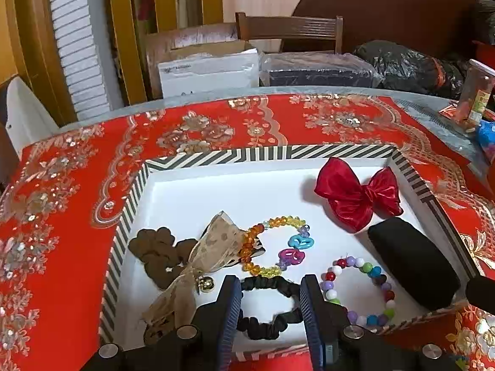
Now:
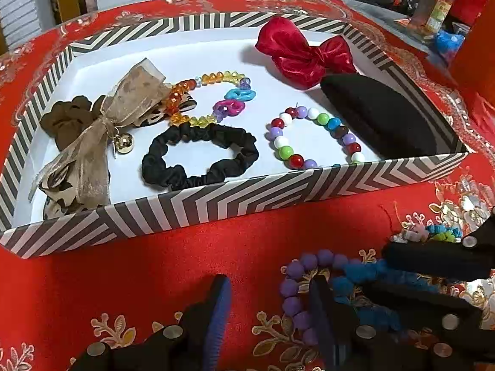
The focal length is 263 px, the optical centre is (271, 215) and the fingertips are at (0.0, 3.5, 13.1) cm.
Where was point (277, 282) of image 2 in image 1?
out of view
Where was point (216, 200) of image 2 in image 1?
[281, 352]
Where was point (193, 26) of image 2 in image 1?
[258, 157]
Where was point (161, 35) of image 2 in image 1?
[231, 164]
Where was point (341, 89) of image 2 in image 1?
[384, 241]
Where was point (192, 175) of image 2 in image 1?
[262, 322]
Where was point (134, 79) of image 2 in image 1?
[214, 230]
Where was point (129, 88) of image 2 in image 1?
[211, 239]
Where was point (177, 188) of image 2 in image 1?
[252, 337]
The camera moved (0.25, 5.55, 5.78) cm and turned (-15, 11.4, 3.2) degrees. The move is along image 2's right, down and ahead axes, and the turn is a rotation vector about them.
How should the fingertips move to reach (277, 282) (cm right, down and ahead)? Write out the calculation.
Match in image 1: out of view, so can't triangulate
Depth by eye ~ 13.2 cm
Right of the camera = (x - centre x) * depth / focal length = (277 - 271) * 13.2 / 263 = 0.3 cm
Down from the camera = (y - centre y) * depth / focal length = (282 - 215) * 13.2 / 263 = 3.4 cm
From the fingertips = (right, down, depth) - fingertips = (0.3, 3.4, 13.2) - (0.0, 3.5, 13.1) = (0.3, -0.1, 0.1) cm
Is that point where the fingertips would close? yes
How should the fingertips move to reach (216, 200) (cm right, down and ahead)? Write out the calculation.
Match in image 1: (281, 352)
Lens distortion: too large to triangulate
Depth by eye ~ 11.9 cm
Right of the camera = (x - centre x) * depth / focal length = (216 - 271) * 11.9 / 263 = -2.5 cm
Down from the camera = (y - centre y) * depth / focal length = (200 - 215) * 11.9 / 263 = -0.7 cm
From the fingertips = (right, down, depth) - fingertips = (-2.5, -0.7, 11.9) - (0.0, 3.5, 13.1) = (-2.5, -4.2, -1.2) cm
Is that point where the fingertips would close? no
